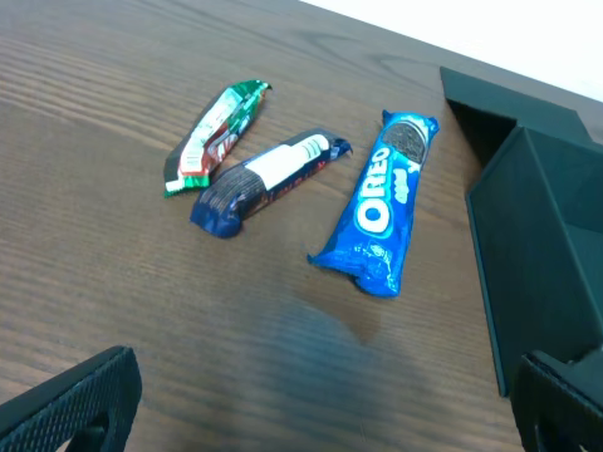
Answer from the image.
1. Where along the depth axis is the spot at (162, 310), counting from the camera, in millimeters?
About 228 mm.
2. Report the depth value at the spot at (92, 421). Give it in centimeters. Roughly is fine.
About 8 cm.
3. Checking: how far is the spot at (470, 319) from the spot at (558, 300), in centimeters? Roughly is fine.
About 7 cm.
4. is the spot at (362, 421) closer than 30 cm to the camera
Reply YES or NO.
YES.
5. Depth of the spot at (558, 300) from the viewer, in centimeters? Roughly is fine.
About 22 cm.
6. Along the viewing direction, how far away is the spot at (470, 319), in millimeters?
About 271 mm.
